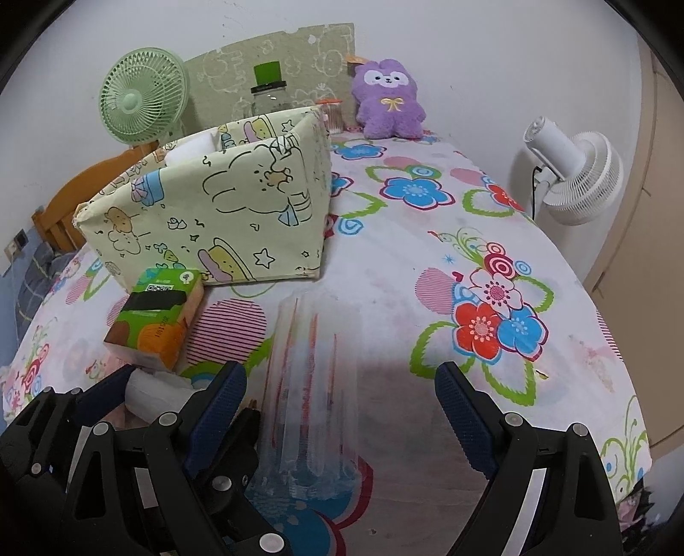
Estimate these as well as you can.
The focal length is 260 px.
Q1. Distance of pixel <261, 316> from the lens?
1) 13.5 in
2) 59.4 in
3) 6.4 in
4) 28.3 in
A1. 3) 6.4 in

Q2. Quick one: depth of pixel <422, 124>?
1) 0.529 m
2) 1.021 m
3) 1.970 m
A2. 1) 0.529 m

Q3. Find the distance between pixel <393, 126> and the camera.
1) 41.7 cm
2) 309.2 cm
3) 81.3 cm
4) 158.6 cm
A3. 1) 41.7 cm

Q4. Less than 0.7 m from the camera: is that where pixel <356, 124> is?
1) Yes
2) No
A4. 1) Yes

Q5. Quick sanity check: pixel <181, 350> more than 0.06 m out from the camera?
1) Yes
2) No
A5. 1) Yes

